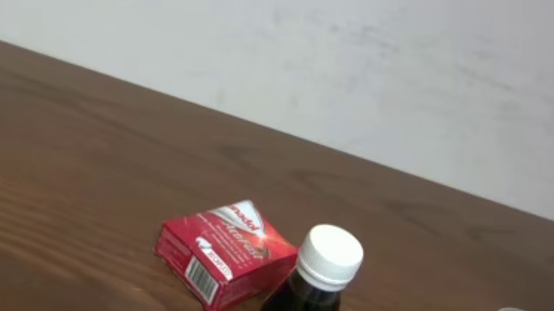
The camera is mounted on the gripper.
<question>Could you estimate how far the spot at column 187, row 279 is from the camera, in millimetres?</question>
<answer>The spot at column 187, row 279 sits about 334 millimetres away.</answer>
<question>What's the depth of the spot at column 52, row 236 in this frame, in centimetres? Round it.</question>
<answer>The camera is 34 centimetres from the spot at column 52, row 236.</answer>
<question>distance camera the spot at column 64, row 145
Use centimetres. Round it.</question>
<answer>That's 45 centimetres.</answer>
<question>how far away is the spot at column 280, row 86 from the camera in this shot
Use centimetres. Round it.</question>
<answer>Its depth is about 62 centimetres.</answer>
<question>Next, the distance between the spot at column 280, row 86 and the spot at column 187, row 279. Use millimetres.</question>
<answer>Around 344 millimetres.</answer>
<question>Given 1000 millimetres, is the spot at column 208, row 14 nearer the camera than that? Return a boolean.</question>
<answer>true</answer>
